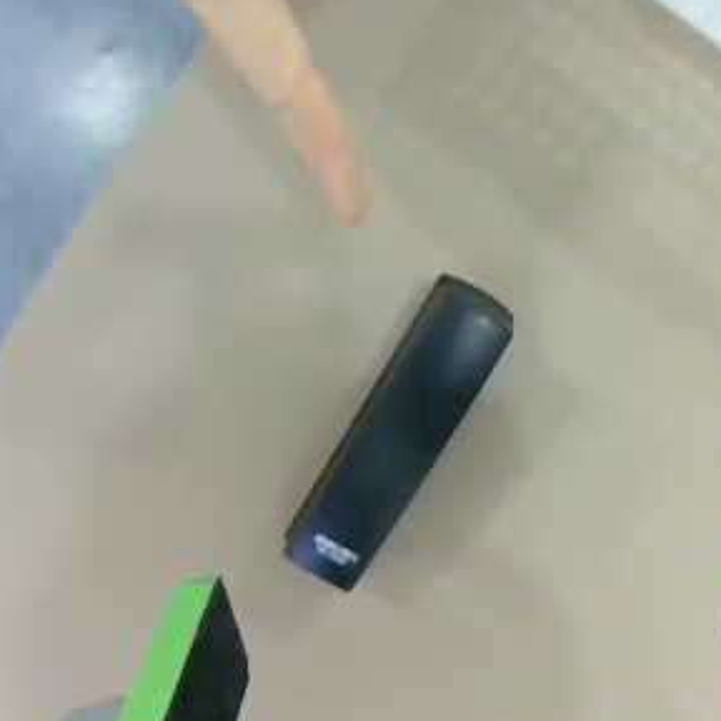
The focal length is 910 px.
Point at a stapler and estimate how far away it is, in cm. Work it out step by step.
Location: (399, 434)
Edges: (314, 574), (482, 295)
Span in the image = √((482 − 314)² + (574 − 295)²) = 326 px
Physical span ≈ 11.3 cm
Depth = focal length × physical span / span in the image = 910 × 11.3 / 326 = 31.5 cm
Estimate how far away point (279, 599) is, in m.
0.345
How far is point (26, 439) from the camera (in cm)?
34.1
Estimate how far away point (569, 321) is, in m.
0.347
